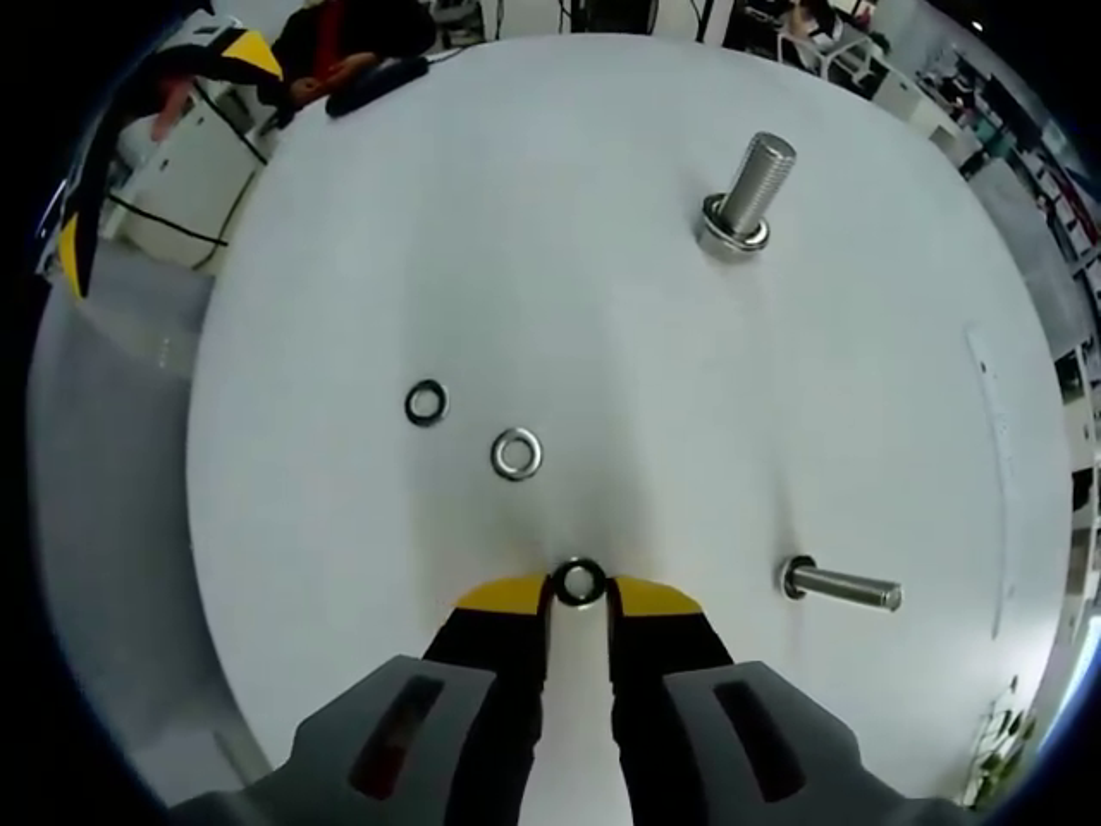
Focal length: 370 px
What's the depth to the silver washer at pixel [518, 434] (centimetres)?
13.4cm
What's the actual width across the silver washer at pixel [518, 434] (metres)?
0.019m
